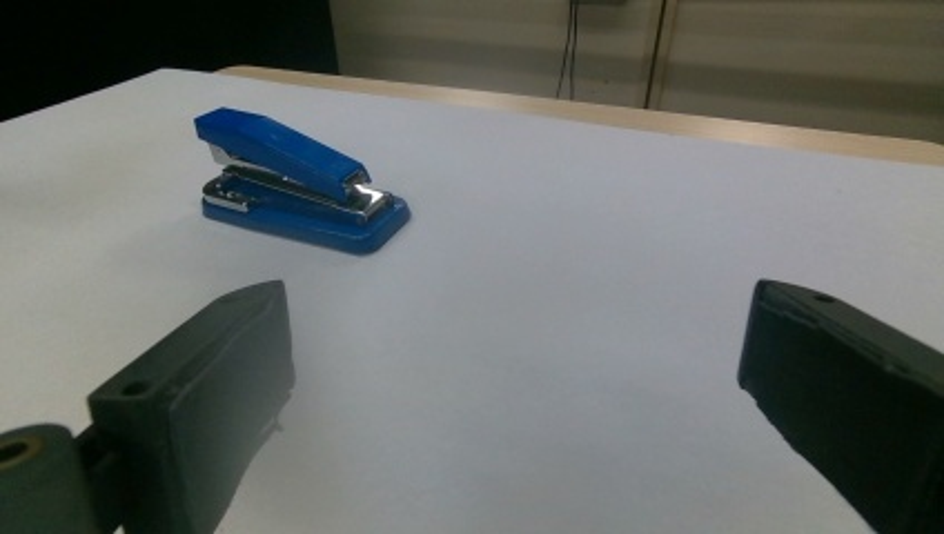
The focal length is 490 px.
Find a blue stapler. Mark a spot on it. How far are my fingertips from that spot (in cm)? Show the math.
Where the fingertips would meet: at (509, 294), depth ≈ 11.2 cm
Blue stapler: at (290, 192), depth ≈ 27.9 cm
Forward = object depth - fingertip depth = 27.9 - 11.2 = 16.7 cm
Right of the fingertips ≈ -11.3 cm
Down from the fingertips ≈ -4.9 cm
Straight-line distance = sqrt(forward^2 + right^2 + down^2) = sqrt(16.7^2 + (-11.3)^2 + (-4.9)^2) = 20.8 cm
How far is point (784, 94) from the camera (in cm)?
126.5
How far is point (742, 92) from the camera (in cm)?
129.7
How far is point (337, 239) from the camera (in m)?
0.265
